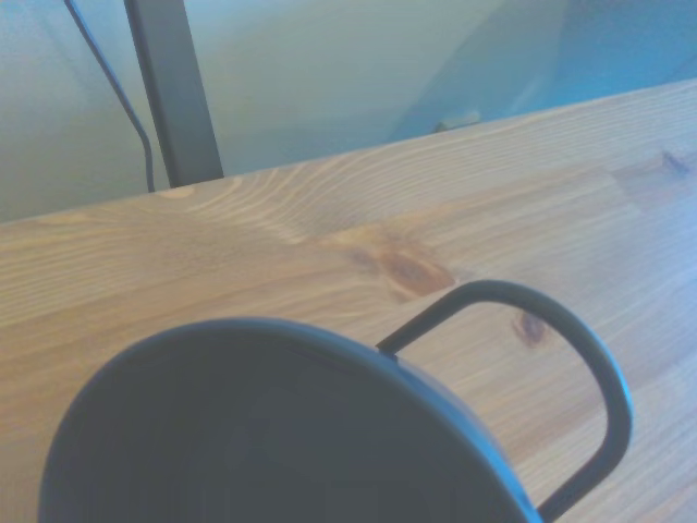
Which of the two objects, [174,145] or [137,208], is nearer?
[137,208]

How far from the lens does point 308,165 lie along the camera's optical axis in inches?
12.94

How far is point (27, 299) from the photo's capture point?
9.62 inches

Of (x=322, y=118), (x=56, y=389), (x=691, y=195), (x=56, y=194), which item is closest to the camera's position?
(x=56, y=389)

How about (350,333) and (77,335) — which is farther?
(350,333)

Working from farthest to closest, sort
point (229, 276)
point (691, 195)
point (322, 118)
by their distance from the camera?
point (322, 118) → point (691, 195) → point (229, 276)

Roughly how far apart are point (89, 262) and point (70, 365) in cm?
4.4

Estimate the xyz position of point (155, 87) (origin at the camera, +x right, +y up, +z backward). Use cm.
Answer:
(-9.7, 9.0, -34.3)

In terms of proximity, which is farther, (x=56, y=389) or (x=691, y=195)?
(x=691, y=195)

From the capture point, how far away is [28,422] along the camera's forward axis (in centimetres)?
22.1

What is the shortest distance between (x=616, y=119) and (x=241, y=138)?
0.416m

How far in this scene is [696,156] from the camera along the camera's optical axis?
1.475 feet

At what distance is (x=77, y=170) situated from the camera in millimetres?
640

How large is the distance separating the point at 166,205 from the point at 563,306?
7.61 inches

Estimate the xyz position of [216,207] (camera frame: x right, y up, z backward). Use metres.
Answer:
(-0.057, 0.025, -0.295)

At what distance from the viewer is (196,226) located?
0.286m

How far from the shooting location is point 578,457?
0.284m

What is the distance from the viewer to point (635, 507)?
279 mm

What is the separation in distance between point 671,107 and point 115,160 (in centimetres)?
48.7

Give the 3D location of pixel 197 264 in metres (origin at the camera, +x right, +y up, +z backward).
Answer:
(-0.061, 0.000, -0.276)

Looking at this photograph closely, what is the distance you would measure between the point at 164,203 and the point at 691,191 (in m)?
0.325

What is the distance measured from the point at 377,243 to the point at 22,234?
0.149 m

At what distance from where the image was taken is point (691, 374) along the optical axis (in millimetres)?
333
